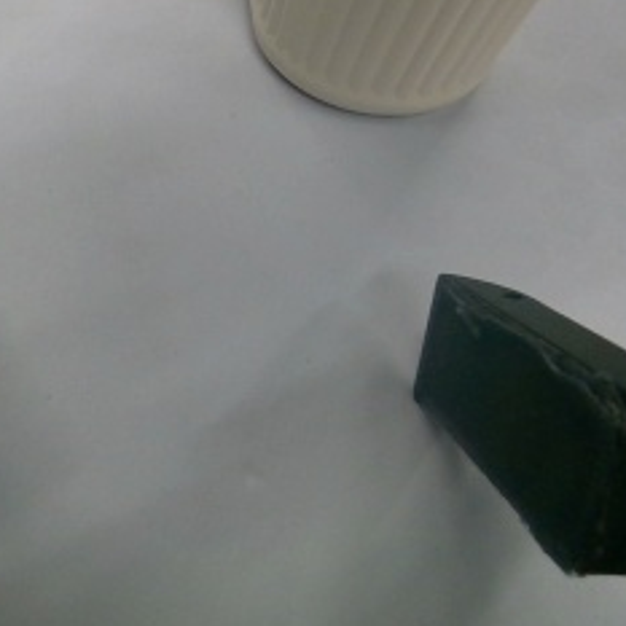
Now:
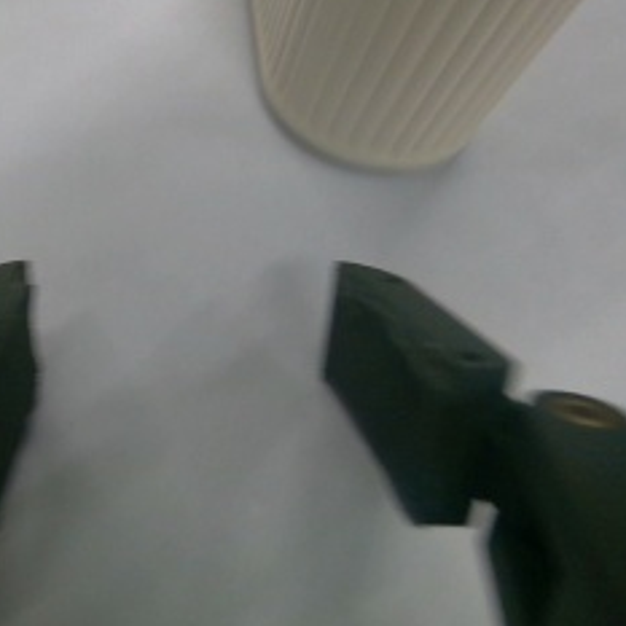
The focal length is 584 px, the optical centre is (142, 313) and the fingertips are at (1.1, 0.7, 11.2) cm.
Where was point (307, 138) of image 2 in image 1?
[305, 83]
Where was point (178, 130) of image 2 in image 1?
[162, 77]
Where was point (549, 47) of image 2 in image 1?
out of view
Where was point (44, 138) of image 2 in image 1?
[19, 92]
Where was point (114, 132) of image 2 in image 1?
[94, 83]
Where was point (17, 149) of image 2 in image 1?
out of view
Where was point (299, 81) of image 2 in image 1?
[294, 23]
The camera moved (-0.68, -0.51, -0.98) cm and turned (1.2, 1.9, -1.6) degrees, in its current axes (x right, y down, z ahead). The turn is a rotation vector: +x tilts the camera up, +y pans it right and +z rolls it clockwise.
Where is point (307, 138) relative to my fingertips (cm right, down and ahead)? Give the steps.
Match in image 1: (305, 83)
Lens distortion: small
With the camera's turn undone = (305, 83) rotated by (-1.2, -1.9, 1.6) degrees = (289, 103)
Shift in y = 103 - 138 = -35 px
Pixels from centre = 103 - 313 = -210 px
Depth = (focal length * move down - pixels from centre * move ahead) / shift = (584 * (-0.51) - (-210) * (-0.98)) / (-35) = (-297.84 - 205.8) / (-35) = -503.64 / (-35) = 14.4 cm
Right of the camera = (x - centre x) * depth / focal length = (307 - 142) * 14.4 / 584 = 4.1 cm
Down from the camera = (y - centre y) * depth / focal length = (138 - 313) * 14.4 / 584 = -4.3 cm
Offset = (right, down, depth) - fingertips = (4.1, -4.3, 14.4) - (1.1, 0.7, 11.2) = (3.0, -5.0, 3.2) cm
If I closed now, would that point be between the fingertips? no
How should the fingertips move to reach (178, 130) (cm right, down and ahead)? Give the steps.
Match in image 1: (162, 77)
Lens distortion: small
With the camera's turn undone = (162, 77) rotated by (-1.2, -1.9, 1.6) degrees = (149, 92)
Shift in y = 92 - 130 = -38 px
Pixels from centre = 92 - 313 = -221 px
Depth = (focal length * move down - pixels from centre * move ahead) / shift = (584 * (-0.51) - (-221) * (-0.98)) / (-38) = (-297.84 - 216.58) / (-38) = -514.42 / (-38) = 13.5 cm
Right of the camera = (x - centre x) * depth / focal length = (178 - 142) * 13.5 / 584 = 0.8 cm
Down from the camera = (y - centre y) * depth / focal length = (130 - 313) * 13.5 / 584 = -4.2 cm
Offset = (right, down, depth) - fingertips = (0.8, -4.2, 13.5) - (1.1, 0.7, 11.2) = (-0.3, -4.9, 2.3) cm
If I closed now, would that point be between the fingertips? no
